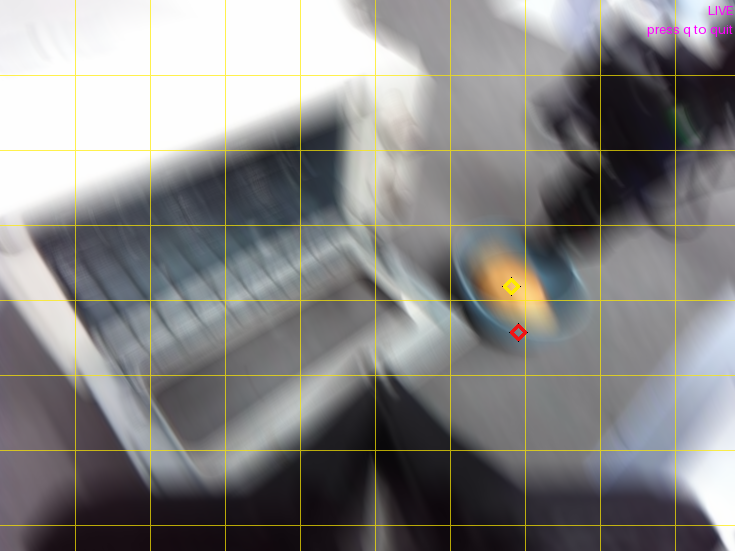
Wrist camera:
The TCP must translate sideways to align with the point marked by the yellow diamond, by 5 inches right.
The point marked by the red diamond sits 15 inches from the gripper's fingertips.
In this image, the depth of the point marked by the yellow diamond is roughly 20 inches.
